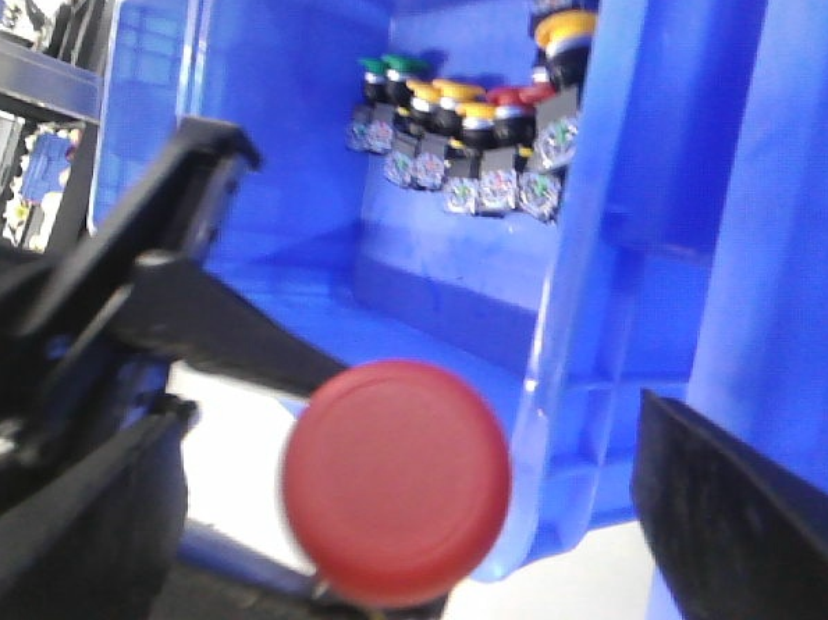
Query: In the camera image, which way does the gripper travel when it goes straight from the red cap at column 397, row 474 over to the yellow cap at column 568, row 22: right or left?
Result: Right
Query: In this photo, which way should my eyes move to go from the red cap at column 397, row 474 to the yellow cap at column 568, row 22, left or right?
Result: Right
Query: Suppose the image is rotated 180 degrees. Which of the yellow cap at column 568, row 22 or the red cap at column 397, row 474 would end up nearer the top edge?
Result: The red cap
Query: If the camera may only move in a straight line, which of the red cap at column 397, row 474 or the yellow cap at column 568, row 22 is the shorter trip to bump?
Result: The red cap
